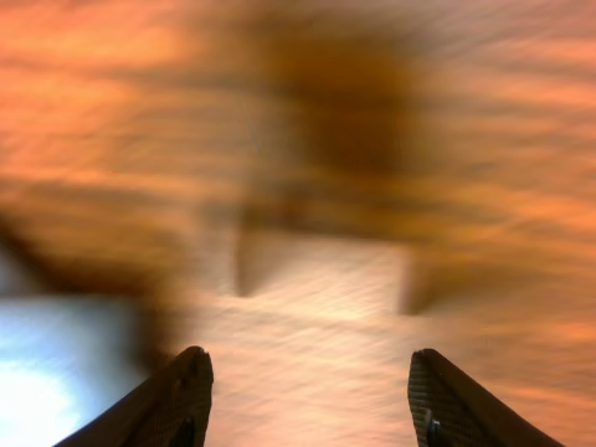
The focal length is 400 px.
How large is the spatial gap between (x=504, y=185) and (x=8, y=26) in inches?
4.75

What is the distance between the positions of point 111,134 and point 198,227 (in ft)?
0.102

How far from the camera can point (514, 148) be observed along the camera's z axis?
0.296ft

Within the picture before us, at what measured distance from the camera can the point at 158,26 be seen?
89mm

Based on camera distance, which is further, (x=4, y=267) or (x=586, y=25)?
(x=4, y=267)

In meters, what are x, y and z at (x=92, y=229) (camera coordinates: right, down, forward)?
(-0.055, 0.001, 0.110)

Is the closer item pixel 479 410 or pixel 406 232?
pixel 479 410

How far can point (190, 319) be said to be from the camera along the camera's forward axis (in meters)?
0.117

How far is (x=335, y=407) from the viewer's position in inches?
4.89

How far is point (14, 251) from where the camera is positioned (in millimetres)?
115

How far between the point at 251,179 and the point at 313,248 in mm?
24

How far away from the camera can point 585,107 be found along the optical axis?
0.085m

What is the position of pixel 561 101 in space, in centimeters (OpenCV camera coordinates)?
(5.8, -2.7, 8.6)

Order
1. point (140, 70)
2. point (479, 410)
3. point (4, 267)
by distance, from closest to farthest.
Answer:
point (479, 410) → point (140, 70) → point (4, 267)

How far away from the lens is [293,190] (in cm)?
10.0

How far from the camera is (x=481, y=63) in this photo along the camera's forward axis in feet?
0.278

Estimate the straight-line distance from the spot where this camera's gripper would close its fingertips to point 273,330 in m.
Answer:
0.023

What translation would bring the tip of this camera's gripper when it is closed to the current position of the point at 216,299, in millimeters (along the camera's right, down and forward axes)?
(-25, -13, 19)

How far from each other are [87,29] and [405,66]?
0.071 m

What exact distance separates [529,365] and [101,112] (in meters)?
0.132

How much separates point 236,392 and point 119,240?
0.059 m

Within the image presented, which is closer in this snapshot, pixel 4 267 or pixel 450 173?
pixel 450 173

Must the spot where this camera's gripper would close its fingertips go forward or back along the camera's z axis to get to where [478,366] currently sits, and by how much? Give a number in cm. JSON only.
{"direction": "forward", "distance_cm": 1.8}

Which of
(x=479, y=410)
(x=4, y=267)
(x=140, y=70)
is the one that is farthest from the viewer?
(x=4, y=267)

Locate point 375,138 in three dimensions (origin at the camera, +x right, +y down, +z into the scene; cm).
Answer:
(1.8, -2.0, 9.3)

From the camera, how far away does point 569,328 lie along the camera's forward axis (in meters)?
0.106

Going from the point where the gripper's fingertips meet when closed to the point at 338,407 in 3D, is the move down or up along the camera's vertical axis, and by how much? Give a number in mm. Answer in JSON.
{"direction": "down", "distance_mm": 22}
